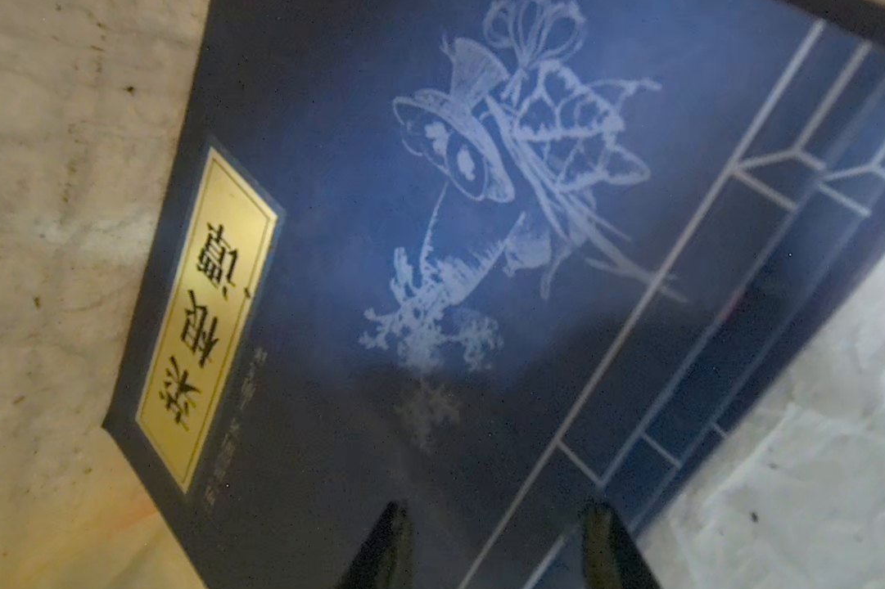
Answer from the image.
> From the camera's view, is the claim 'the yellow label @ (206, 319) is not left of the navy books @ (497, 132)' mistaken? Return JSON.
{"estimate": "yes"}
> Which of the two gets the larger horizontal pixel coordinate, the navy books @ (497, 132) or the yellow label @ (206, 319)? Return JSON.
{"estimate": "the navy books"}
